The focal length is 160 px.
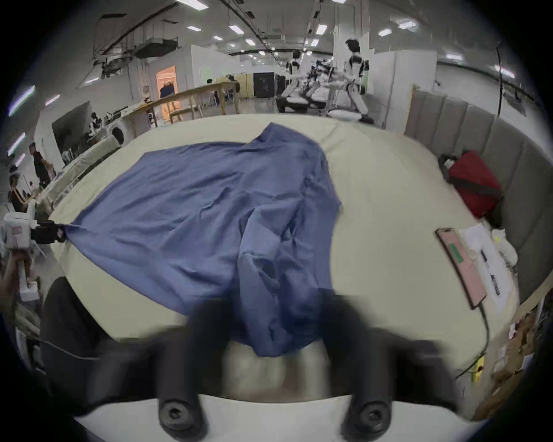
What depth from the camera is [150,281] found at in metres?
0.158

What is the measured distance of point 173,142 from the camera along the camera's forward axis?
54.0cm

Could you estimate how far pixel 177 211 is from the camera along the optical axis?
239 mm

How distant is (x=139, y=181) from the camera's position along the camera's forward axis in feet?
1.048

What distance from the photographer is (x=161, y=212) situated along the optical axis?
0.781ft

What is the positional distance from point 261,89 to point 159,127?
23.635 feet

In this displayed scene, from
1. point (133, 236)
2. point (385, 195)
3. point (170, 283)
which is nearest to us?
point (170, 283)

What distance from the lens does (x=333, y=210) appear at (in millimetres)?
237

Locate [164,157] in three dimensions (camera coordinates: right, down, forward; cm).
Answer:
(-35.0, -19.8, 40.7)

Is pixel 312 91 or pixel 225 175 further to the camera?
pixel 312 91

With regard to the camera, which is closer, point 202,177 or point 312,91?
point 202,177

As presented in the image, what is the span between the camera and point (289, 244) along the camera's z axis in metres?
0.193

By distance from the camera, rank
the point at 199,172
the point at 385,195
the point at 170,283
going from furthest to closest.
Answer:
the point at 199,172 → the point at 385,195 → the point at 170,283

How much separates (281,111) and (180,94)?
2.381 meters

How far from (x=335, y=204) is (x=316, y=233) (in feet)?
0.209

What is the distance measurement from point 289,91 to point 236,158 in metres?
3.633

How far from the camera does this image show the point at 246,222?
215mm

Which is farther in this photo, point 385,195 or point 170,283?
point 385,195

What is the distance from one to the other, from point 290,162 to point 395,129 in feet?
9.917

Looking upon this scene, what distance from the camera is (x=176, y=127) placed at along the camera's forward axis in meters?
0.798

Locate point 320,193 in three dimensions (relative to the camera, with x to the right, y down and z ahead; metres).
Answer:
(0.071, -0.045, 0.253)

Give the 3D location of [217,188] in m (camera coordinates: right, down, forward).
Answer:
(-0.106, -0.059, 0.275)

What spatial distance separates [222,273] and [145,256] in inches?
4.95
